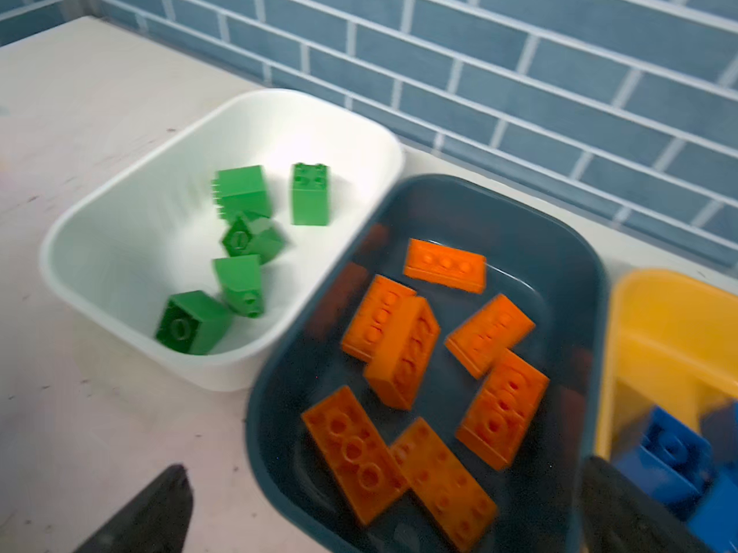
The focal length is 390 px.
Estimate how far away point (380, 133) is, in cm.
34.7
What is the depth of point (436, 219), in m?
0.335
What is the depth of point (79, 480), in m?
0.221
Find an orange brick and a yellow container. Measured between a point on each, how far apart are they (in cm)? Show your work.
Orange brick: pixel (368, 474), depth ≈ 22.0 cm
Yellow container: pixel (697, 349), depth ≈ 30.2 cm
Gap across the image ≈ 25.5 cm
Depth gap = 30.2 - 22.0 = 8.2 cm
Distance = √(gap across the image² + depth gap²) = √(25.5² + 8.2²) = 26.8 cm
